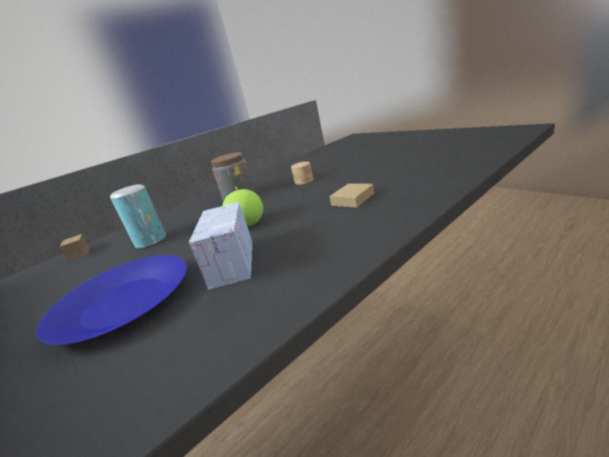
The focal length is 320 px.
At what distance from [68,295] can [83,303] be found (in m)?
0.03

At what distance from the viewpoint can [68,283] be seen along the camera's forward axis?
59.7 cm

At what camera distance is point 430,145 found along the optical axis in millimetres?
903

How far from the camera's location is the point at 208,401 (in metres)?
0.29

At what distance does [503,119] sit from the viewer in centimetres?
228.1

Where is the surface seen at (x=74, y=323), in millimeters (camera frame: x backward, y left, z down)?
(-452, 325, 134)

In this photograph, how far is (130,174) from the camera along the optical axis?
3.270 feet

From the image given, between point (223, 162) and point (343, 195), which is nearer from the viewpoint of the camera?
point (343, 195)

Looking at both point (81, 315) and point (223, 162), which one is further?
point (223, 162)

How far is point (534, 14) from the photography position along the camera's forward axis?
6.283ft

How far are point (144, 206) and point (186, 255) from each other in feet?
0.50

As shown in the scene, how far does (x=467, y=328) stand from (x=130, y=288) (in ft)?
4.30

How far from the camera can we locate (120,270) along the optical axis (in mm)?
552

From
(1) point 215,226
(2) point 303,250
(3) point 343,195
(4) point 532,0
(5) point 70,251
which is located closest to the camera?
(1) point 215,226

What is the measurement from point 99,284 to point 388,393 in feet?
3.40

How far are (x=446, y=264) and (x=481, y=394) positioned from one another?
2.633 ft

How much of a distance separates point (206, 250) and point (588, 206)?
2.45 meters

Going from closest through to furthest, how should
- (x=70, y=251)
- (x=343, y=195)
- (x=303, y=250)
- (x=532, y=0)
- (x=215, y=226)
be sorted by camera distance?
1. (x=215, y=226)
2. (x=303, y=250)
3. (x=343, y=195)
4. (x=70, y=251)
5. (x=532, y=0)

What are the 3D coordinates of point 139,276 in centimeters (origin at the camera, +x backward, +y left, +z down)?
(-54.1, 27.9, 8.1)

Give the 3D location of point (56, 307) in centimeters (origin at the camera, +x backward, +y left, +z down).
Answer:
(-47.6, 36.9, 11.8)

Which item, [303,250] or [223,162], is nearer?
[303,250]

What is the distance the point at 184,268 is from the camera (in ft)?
1.62

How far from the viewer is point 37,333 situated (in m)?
0.42
